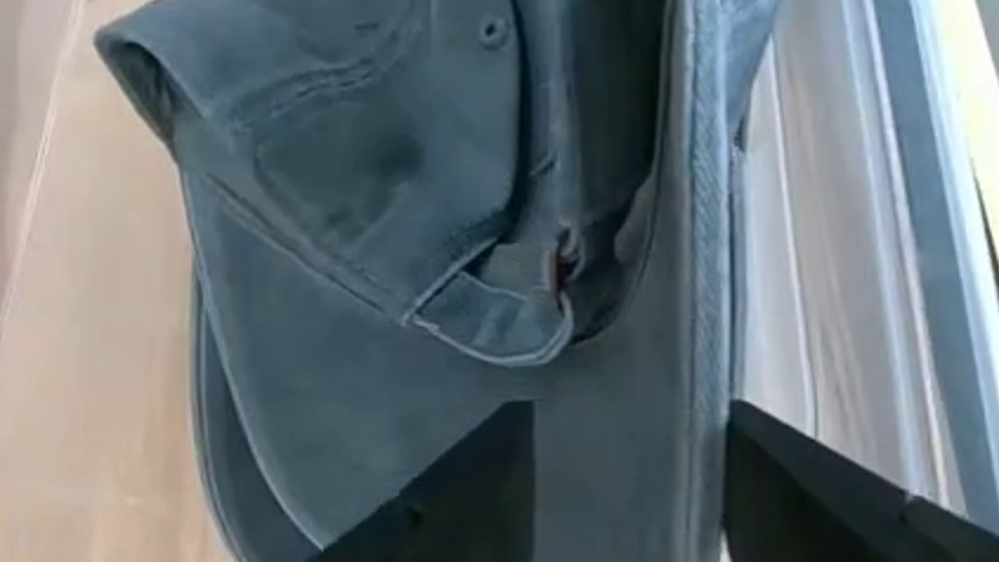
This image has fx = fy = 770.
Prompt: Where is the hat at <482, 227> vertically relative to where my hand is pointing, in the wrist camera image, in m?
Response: Up 0.017 metres.

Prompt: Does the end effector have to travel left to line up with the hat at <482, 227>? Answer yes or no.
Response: Yes.

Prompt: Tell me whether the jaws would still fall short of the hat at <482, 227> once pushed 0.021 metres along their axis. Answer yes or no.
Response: Yes.

